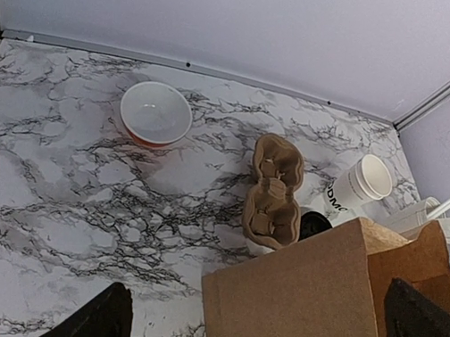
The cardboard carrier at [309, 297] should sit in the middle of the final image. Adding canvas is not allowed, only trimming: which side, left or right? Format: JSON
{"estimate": "left"}
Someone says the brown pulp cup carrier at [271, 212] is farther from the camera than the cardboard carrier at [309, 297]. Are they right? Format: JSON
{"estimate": "yes"}
